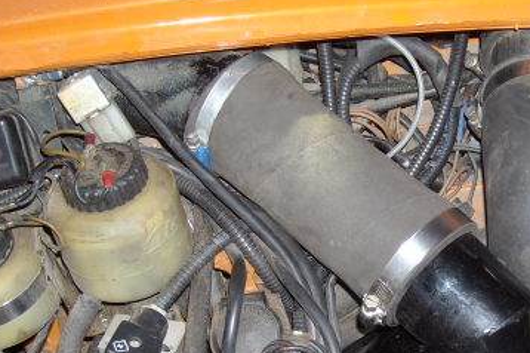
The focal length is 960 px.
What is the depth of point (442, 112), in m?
0.806
